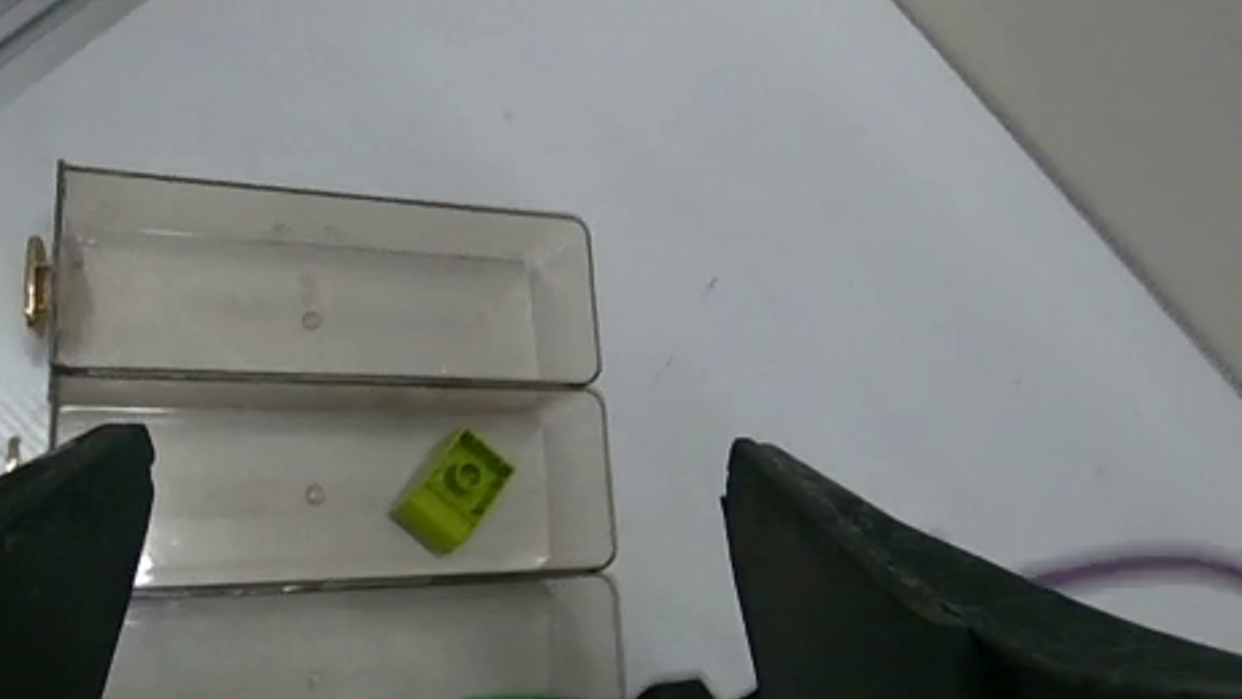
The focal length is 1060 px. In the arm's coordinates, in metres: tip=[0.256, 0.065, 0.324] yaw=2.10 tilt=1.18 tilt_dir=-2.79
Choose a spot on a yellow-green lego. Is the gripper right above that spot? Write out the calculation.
Yellow-green lego: pixel (441, 506)
Where the gripper would land: (149, 564)
Error right in the image ~ 0.120 m
Error up in the image ~ 0.028 m
Image right, in the arm's axes = (cos(yaw), sin(yaw)) = (cos(2.10), sin(2.10)) = (-0.505, 0.863)
Image up, in the arm's axes = (-sin(yaw), cos(yaw)) = (-0.863, -0.505)
Move = error right * image right + error up * image up = 0.120 * (-0.505, 0.863) + 0.028 * (-0.863, -0.505) = (-0.085, 0.089) m
Target = tip + move = (0.256, 0.065) + (-0.085, 0.089) = (0.171, 0.154) m
Length of the move = sqrt((-0.085)**2 + 0.089**2) = 0.123 m
Lined up (within 0.02 m)? 0.123 >= 0.02, so no
